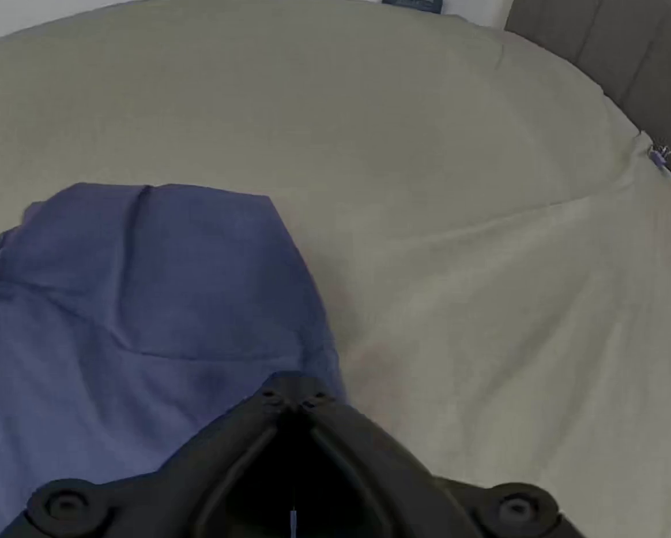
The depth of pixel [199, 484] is 5 centimeters.
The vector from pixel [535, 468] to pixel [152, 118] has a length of 38 centimeters.
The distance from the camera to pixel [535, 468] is 14 centimeters.
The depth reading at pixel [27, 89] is 25 centimeters.
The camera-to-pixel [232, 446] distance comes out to 7 centimeters.
